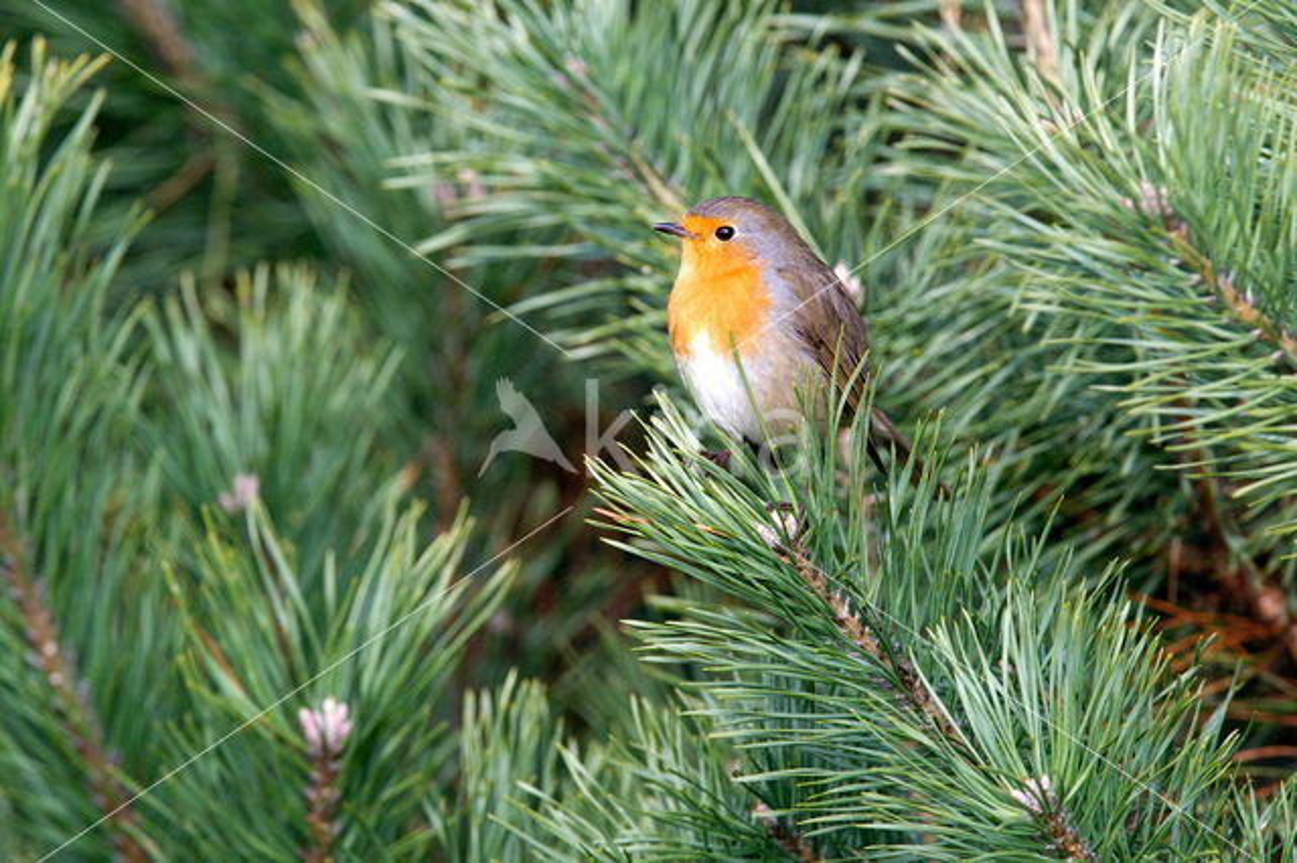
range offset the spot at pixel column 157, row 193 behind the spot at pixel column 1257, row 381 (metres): 0.365
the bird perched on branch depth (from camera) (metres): 0.948
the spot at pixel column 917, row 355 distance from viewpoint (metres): 0.819
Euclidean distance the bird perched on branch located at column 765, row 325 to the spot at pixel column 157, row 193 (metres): 0.297
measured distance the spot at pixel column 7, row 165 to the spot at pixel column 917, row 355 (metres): 0.334
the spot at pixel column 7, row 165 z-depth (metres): 0.808
